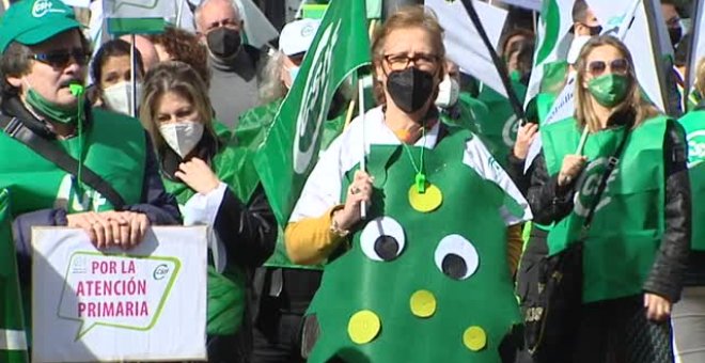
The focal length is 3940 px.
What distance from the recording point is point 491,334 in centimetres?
1375

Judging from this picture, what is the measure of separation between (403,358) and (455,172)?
0.71 m

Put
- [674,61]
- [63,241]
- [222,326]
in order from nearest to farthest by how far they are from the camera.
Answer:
[63,241] → [222,326] → [674,61]

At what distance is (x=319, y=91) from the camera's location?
1447 centimetres

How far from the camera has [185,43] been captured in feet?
61.2

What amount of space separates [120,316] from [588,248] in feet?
13.2

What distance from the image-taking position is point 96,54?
61.7ft

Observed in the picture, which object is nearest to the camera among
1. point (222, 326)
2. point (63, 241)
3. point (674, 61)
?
point (63, 241)

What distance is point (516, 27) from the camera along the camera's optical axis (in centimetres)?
2702

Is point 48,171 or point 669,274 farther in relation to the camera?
point 669,274

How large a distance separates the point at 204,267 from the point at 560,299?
143 inches

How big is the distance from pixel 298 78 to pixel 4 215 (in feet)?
6.45

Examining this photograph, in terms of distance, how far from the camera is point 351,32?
14375 millimetres

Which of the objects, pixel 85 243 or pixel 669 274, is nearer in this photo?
pixel 85 243

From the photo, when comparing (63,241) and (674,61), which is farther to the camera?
(674,61)

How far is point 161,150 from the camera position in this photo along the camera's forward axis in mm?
15961

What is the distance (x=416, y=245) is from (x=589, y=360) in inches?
110

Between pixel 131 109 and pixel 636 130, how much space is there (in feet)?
7.36

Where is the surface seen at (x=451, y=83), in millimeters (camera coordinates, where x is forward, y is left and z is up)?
(19281, -484, 479)

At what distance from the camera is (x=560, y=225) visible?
16.9 m

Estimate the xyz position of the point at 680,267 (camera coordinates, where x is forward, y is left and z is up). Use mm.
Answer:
(16047, -1338, -350)

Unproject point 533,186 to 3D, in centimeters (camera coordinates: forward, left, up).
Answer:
(1681, -77, -2)

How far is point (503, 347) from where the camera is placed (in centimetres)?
1387
